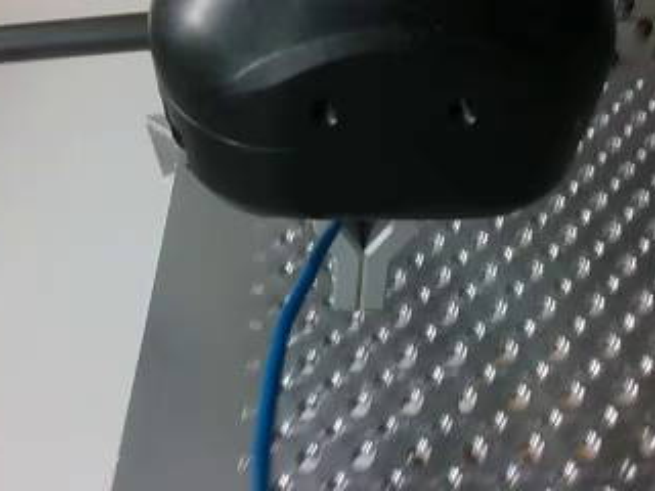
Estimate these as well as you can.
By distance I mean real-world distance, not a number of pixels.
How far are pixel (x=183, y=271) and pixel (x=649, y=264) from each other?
210 millimetres
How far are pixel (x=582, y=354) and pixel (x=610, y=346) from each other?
13 millimetres
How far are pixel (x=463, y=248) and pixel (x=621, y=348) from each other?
78 millimetres
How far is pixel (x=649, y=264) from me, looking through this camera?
276 millimetres
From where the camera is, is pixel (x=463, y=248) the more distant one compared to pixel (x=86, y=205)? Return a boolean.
False
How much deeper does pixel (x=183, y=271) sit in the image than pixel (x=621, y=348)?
43 millimetres
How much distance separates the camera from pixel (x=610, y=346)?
250 millimetres
